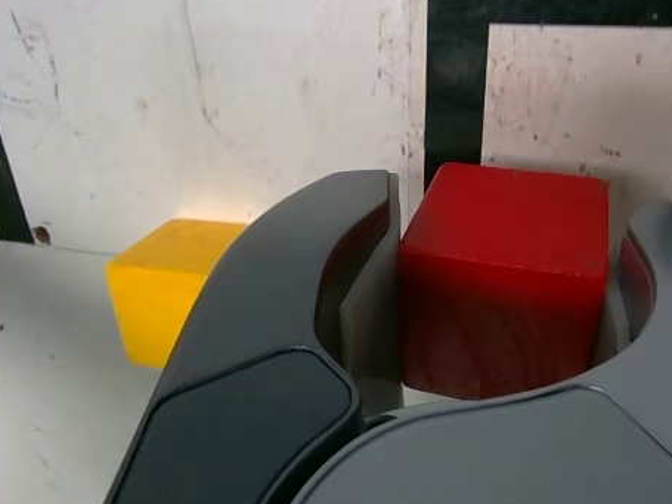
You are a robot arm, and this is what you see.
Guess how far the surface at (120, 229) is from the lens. 238 mm or so.
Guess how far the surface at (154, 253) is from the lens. 203 mm or so.
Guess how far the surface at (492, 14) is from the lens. 159 mm or so.
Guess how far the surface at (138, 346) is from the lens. 210 mm or so.
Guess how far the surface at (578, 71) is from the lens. 158 mm or so.
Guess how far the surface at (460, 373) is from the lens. 118 mm or so.
